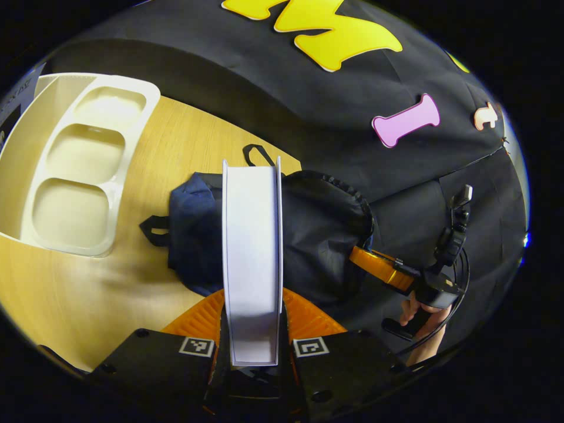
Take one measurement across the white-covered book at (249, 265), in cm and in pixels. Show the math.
True size ≈ 3.8 cm
Opposite edges: (222, 266), (281, 265)
Size in pixels = sqrt((281 - 222)^2 + (266 - 265)^2) = 59 px
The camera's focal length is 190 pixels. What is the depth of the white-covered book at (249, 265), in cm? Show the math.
Depth = focal length * true size / size in pixels = 190 * 3.8 / 59 = 12.2 cm
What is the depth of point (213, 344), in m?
0.064
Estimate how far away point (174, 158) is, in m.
0.361
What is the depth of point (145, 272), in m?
0.270
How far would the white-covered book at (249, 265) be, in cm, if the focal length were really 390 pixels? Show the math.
Depth = focal length * true size / size in pixels = 390 * 3.8 / 59 = 25.1 cm
